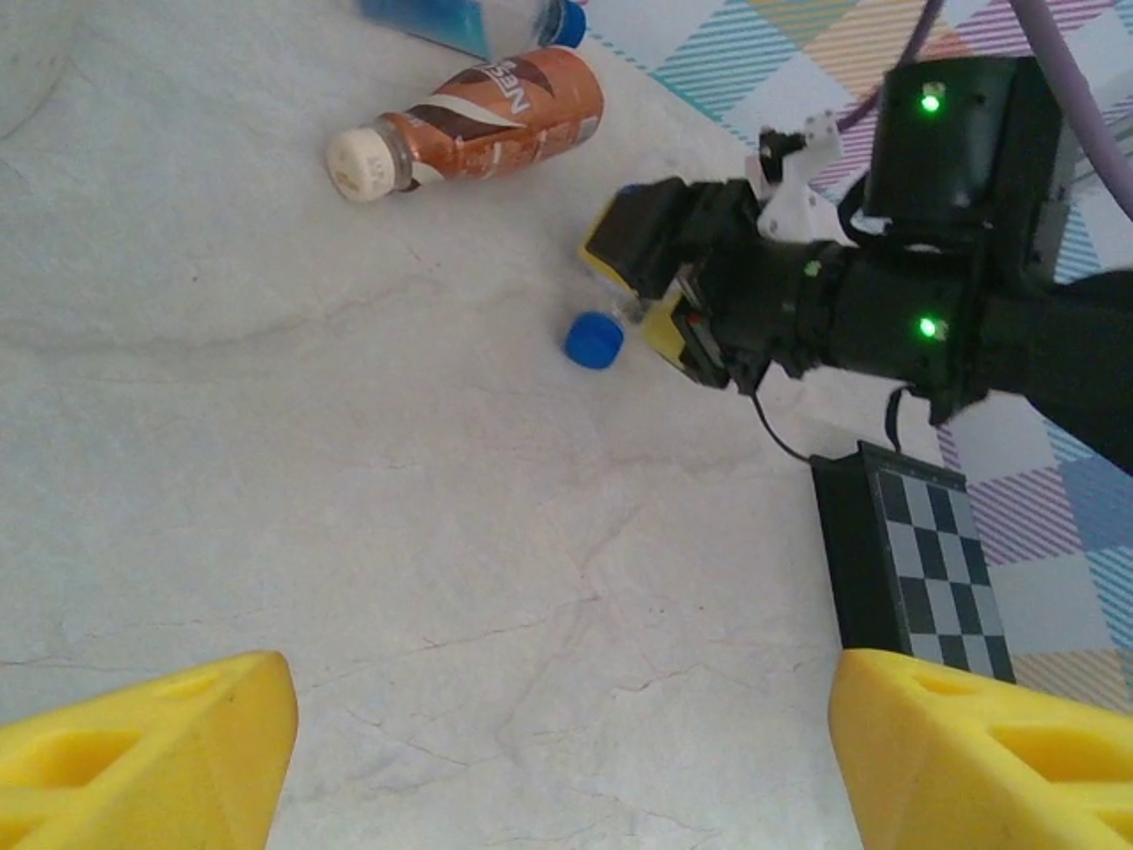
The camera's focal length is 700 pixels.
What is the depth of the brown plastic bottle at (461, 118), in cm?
34.7
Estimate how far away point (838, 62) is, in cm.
59.7
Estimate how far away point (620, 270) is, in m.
0.34
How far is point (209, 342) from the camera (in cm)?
27.9
